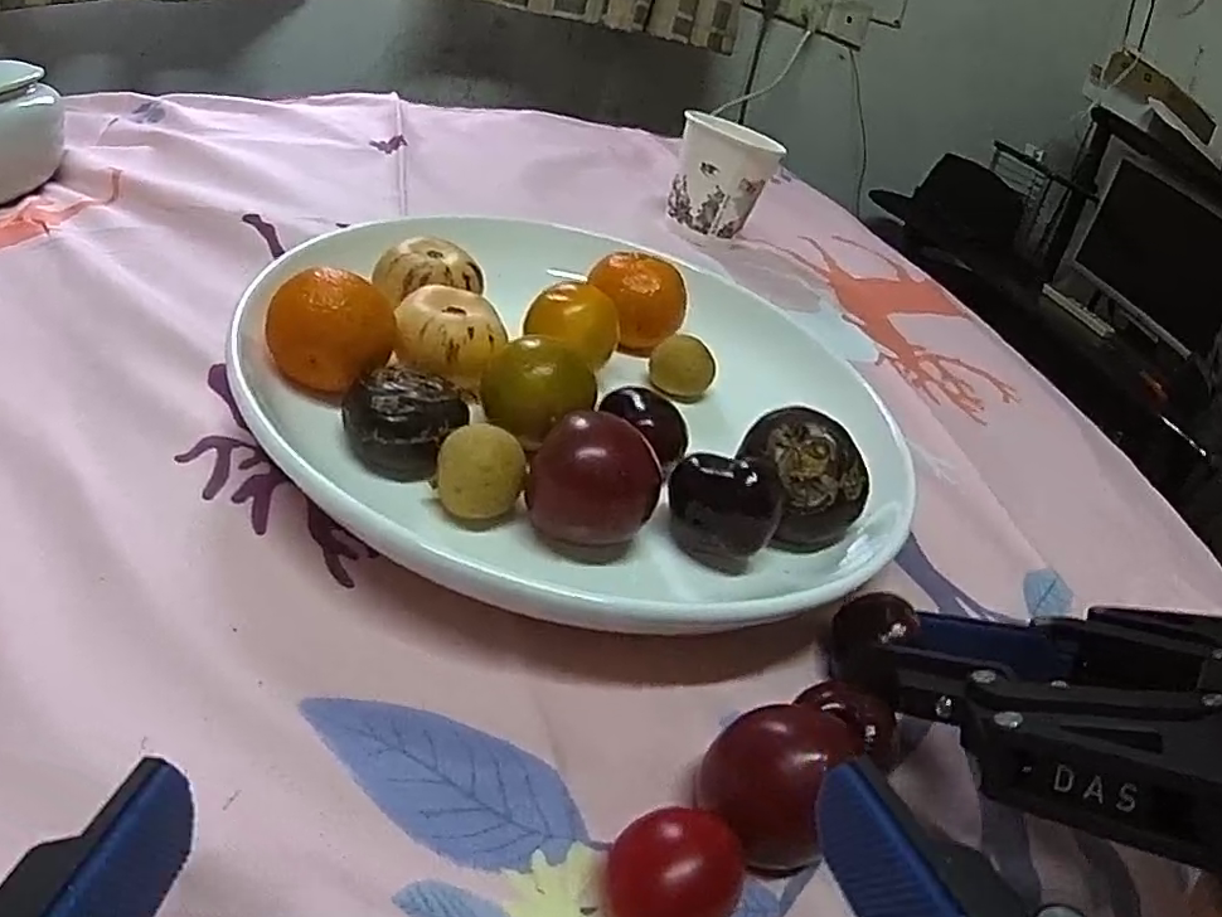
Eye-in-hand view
Q1. compared to the dark cherry-like fruit at (722, 500), is the white plate at (785, 369) closer to or farther from the camera?
A1. Farther

Q2. If the robot picked up the paper cup and carried it to the dark cherry-like fruit at (722, 500), would that object end up farther from the camera or closer to it than where it started?
A2. Closer

Q3. With an aperture of 2.4 cm, is the gripper wide enough for the dark cherry-like fruit at (722, 500)?
A3. No

Q4. In the image, should the white plate at (785, 369) move up or down to reach the paper cup?
A4. Up

Q5. Which direction on screen, down or up, brings the paper cup to the dark cherry-like fruit at (722, 500)?
A5. Down

